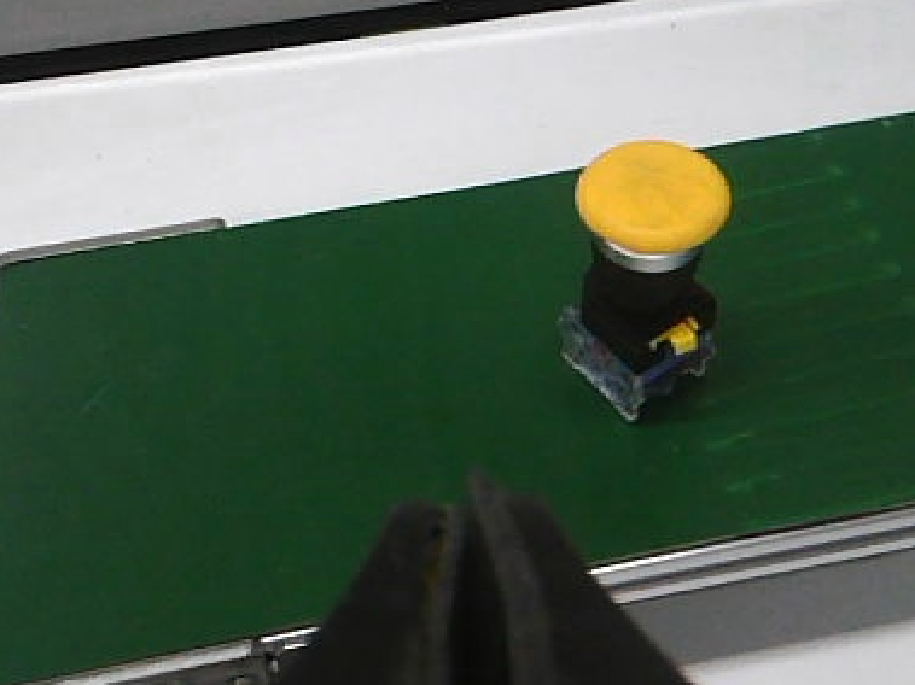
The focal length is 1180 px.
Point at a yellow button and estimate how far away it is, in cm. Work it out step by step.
Pixel: (653, 196)
Endpoints: (575, 196), (730, 196)
Span in pixels = 730 - 575 = 155 px
Physical span ≈ 3.6 cm
Depth = focal length * physical span / span in pixels = 1180 * 3.6 / 155 = 27.4 cm
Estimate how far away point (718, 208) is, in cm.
27.4
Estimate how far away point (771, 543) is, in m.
0.318
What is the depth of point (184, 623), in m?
0.307
